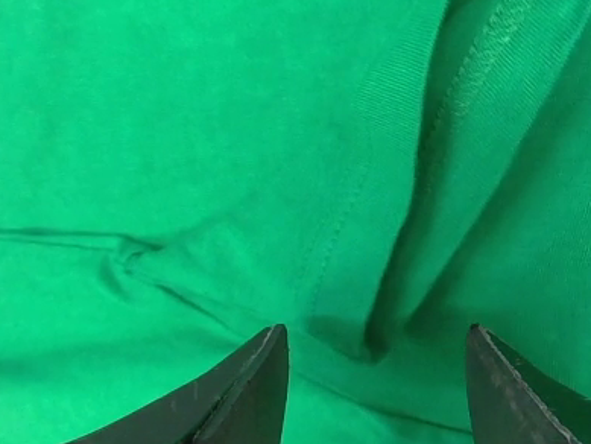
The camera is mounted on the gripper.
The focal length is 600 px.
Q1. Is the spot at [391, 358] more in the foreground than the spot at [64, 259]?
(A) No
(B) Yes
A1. B

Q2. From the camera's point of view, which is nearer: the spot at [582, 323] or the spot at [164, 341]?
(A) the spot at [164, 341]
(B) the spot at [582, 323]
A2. B

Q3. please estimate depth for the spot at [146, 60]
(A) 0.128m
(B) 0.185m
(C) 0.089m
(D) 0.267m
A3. B

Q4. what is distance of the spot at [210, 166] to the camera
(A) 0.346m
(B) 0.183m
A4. B

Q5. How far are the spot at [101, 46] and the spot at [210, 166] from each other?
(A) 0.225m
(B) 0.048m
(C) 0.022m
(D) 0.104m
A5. B

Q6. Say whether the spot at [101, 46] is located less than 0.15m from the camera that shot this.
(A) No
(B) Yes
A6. A

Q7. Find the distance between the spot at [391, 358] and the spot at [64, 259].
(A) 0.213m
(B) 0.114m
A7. B

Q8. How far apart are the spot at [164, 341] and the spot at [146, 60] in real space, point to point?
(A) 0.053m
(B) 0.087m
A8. B

